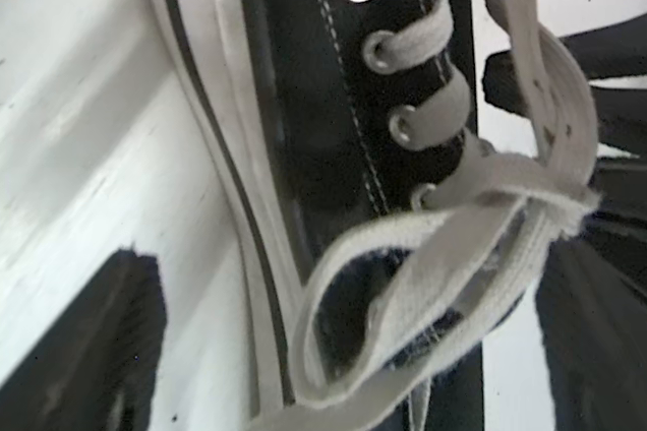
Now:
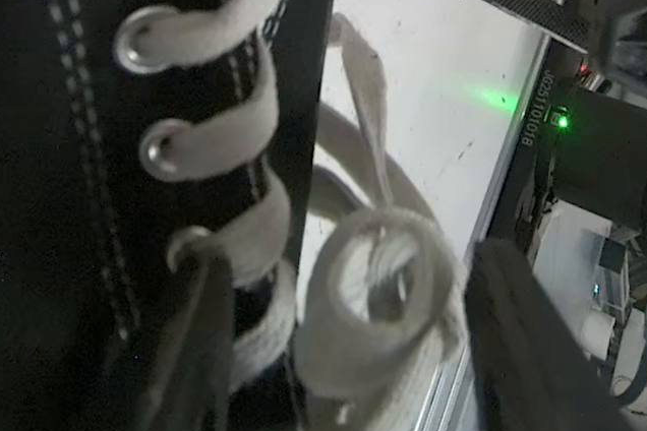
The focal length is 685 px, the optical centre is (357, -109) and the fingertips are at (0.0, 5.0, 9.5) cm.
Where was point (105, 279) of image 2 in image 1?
[366, 140]
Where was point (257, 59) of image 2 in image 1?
out of view
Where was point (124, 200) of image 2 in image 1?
[357, 90]
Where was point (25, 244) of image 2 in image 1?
[313, 115]
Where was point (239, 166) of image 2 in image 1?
[429, 59]
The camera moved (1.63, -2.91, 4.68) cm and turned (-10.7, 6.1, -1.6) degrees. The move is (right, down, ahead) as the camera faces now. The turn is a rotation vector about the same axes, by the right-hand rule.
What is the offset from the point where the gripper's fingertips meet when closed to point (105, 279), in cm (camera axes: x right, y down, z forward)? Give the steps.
Match in image 1: (366, 140)
Lens distortion: small
Corrected for the turn = (366, 140) rotated by (10.7, -6.1, 1.6) degrees = (289, 3)
Shift in y = 3 − 279 = -276 px
Pixels from centre = 3 − (-109) = 112 px
Depth = (focal length × move down − pixels from centre × move ahead) ÷ shift = (685 × (-2.91) − 112 × 4.68) ÷ (-276) = (-1993.35 − 524.16) ÷ (-276) = -2517.51 ÷ (-276) = 9.1 cm
Right of the camera ≈ -3.3 cm
Down from the camera ≈ 4.8 cm
Offset = (right, down, depth) − fingertips = (-3.3, 4.8, 9.1) − (0.0, 5.0, 9.5) = (-3.3, -0.2, -0.4) cm
If I closed now, would that point be between the fingertips? maybe
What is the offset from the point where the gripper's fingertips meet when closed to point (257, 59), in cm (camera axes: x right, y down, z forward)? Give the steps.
Match in image 1: out of view, so can't triangulate
Depth by eye ≈ 9.6 cm
Right of the camera = (x − centre x) × depth ÷ focal length = (257 − 357) × 9.6 ÷ 685 = -1.4 cm
Down from the camera = (y − centre y) × depth ÷ focal length = (59 − (-109)) × 9.6 ÷ 685 = 2.4 cm
Offset = (right, down, depth) − fingertips = (-1.4, 2.4, 9.6) − (0.0, 5.0, 9.5) = (-1.4, -2.6, 0.1) cm
If I closed now, would that point be between the fingertips? no
